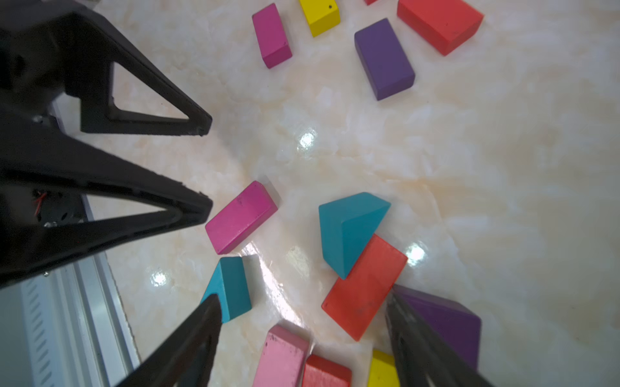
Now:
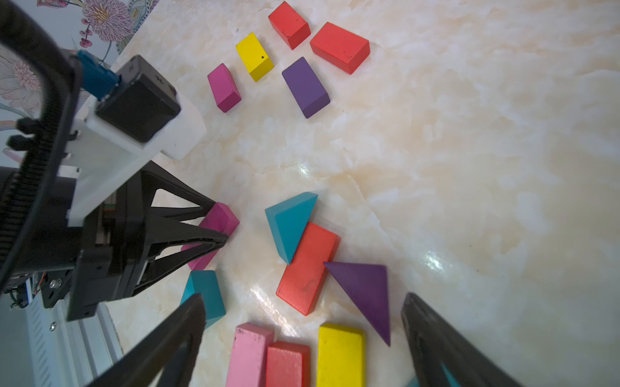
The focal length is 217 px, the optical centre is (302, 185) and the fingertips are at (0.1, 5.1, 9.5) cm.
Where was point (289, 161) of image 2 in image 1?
[348, 149]
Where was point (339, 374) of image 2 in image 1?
out of view
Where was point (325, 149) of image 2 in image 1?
[398, 146]
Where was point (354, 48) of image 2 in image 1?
[462, 22]
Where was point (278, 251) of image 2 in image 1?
[324, 255]
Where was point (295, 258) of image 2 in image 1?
[352, 272]
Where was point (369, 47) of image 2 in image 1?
[479, 25]
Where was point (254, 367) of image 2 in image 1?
[287, 381]
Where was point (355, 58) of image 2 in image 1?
[460, 36]
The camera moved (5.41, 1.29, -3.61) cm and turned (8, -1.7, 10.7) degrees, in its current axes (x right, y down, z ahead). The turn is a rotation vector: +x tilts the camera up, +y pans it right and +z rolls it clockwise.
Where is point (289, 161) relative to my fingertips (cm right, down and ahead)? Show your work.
In image 1: (348, 149)
Lens distortion: small
Corrected for the turn = (348, 149) rotated by (-8, 1.7, -10.7) degrees = (349, 171)
Disparity in x = 349 - 289 = 60 px
Pixels from centre = 349 - 302 = 47 px
Depth = (focal length * move right - pixels from centre * move ahead) / disparity = (217 * 5.41 - 47 * (-3.61)) / 60 = (1173.97 - (-169.67)) / 60 = 1343.64 / 60 = 22.4 cm
Right of the camera ≈ -1.3 cm
Down from the camera ≈ -2.3 cm
Offset = (right, down, depth) - fingertips = (-1.3, -2.3, 22.4) - (0.1, 5.1, 9.5) = (-1.4, -7.4, 12.9) cm
Between the fingers? no
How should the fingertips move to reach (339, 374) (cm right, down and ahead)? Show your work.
In image 1: out of view, so can't triangulate
Depth by eye ≈ 13.8 cm
Right of the camera ≈ 2.3 cm
Down from the camera ≈ 11.2 cm
Offset = (right, down, depth) - fingertips = (2.3, 11.2, 13.8) - (0.1, 5.1, 9.5) = (2.2, 6.1, 4.3) cm
Between the fingers? no
